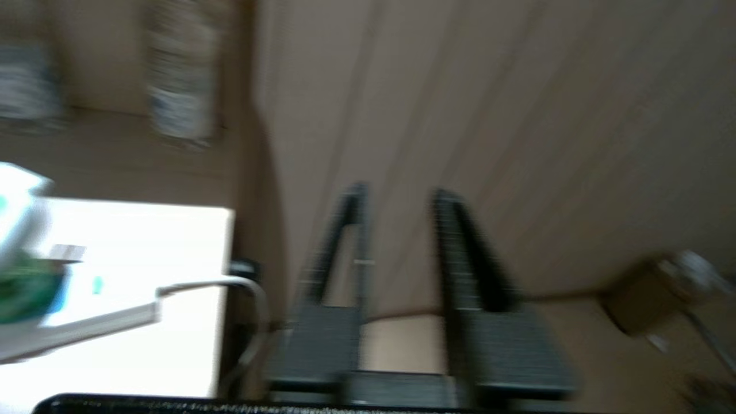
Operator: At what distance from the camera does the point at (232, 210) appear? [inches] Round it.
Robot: 16
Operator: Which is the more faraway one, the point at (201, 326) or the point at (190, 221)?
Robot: point at (190, 221)
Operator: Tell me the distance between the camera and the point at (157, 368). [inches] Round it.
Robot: 11
